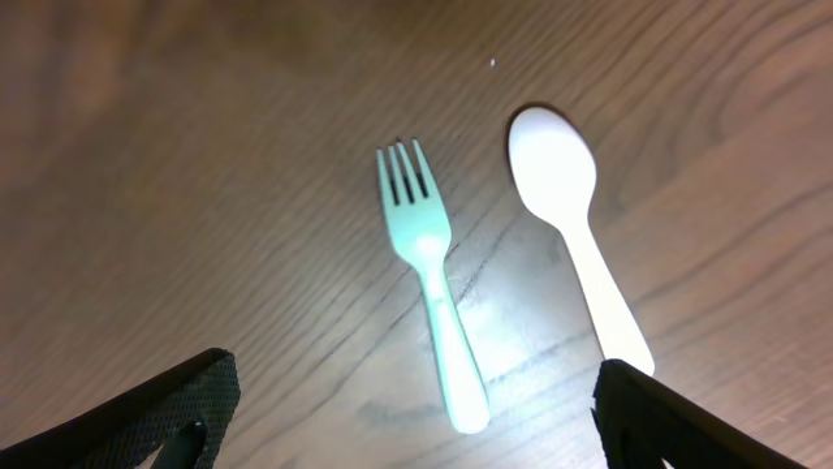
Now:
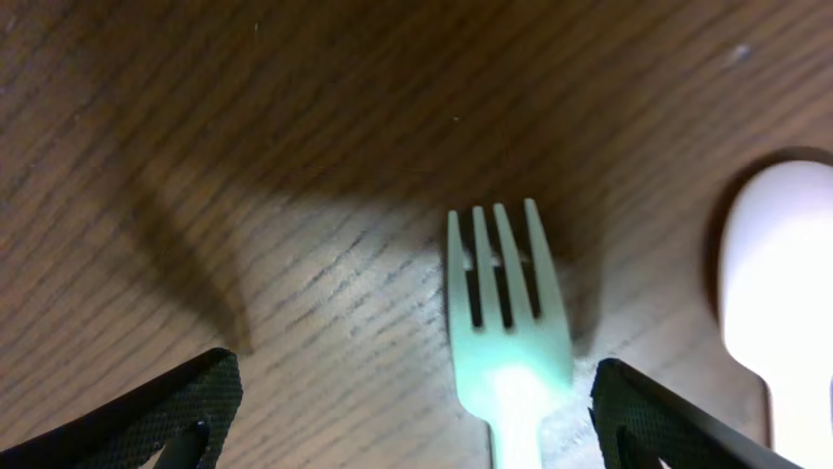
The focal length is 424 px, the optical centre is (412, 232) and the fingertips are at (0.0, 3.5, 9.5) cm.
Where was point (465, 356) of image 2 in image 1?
[393, 222]
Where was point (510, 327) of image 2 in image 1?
[413, 202]
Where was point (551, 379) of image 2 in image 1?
[441, 231]
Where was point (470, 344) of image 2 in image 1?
[394, 213]
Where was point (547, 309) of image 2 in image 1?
[430, 192]
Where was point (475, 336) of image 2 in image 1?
[397, 210]
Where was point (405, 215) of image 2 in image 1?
[355, 155]
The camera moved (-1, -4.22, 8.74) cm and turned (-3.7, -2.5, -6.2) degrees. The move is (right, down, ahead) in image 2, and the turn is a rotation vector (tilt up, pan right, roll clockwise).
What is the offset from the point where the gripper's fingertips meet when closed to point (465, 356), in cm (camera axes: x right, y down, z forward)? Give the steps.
Same point in image 1: (393, 222)
Lens distortion: small
Without the rotation = (393, 222) rotated by (3.7, 2.5, 6.2) degrees = (414, 194)
Parallax in y = 194 − 356 = -162 px
Pixels from centre = 194 − 232 = -38 px
Depth = (focal length × move down − pixels from centre × move ahead) / parallax = (424 × (-4.22) − (-38) × 8.74) / (-162) = (-1789.28 − (-332.12)) / (-162) = -1457.16 / (-162) = 9.0 cm
Right of the camera = (x − centre x) × depth / focal length = (465 − 412) × 9.0 / 424 = 1.1 cm
Down from the camera = (y − centre y) × depth / focal length = (356 − 232) × 9.0 / 424 = 2.6 cm
Offset = (right, down, depth) − fingertips = (1.1, 2.6, 9.0) − (0.0, 3.5, 9.5) = (1.1, -0.9, -0.5) cm
Is that point where the fingertips would close? yes
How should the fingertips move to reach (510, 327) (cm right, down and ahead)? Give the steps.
Same point in image 1: (413, 202)
Lens distortion: small
Without the rotation = (413, 202) rotated by (3.7, 2.5, 6.2) degrees = (436, 176)
Parallax in y = 176 − 327 = -151 px
Pixels from centre = 176 − 232 = -56 px
Depth = (focal length × move down − pixels from centre × move ahead) / parallax = (424 × (-4.22) − (-56) × 8.74) / (-151) = (-1789.28 − (-489.44)) / (-151) = -1299.84 / (-151) = 8.6 cm
Right of the camera = (x − centre x) × depth / focal length = (510 − 412) × 8.6 / 424 = 2.0 cm
Down from the camera = (y − centre y) × depth / focal length = (327 − 232) × 8.6 / 424 = 1.9 cm
Offset = (right, down, depth) − fingertips = (2.0, 1.9, 8.6) − (0.0, 3.5, 9.5) = (2.0, -1.6, -0.9) cm
Is that point where the fingertips would close? maybe
